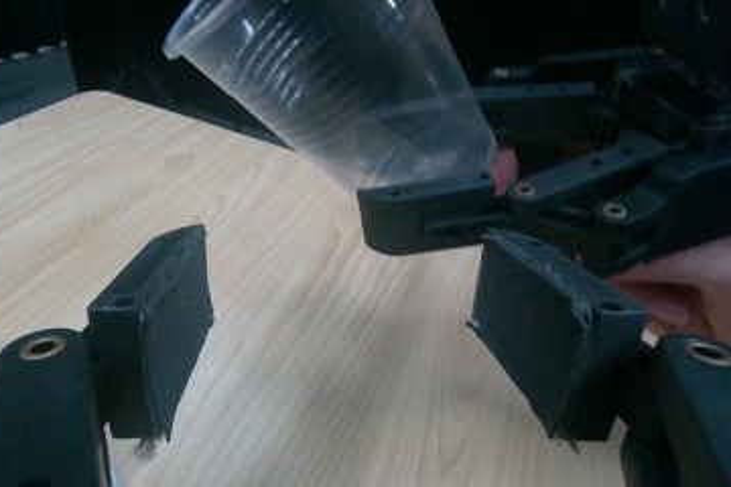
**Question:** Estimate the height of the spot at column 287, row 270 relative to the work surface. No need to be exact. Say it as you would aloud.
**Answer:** zero centimetres

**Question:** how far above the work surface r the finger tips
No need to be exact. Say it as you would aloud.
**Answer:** fourteen centimetres

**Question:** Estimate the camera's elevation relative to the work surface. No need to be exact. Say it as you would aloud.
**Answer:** twenty-two centimetres

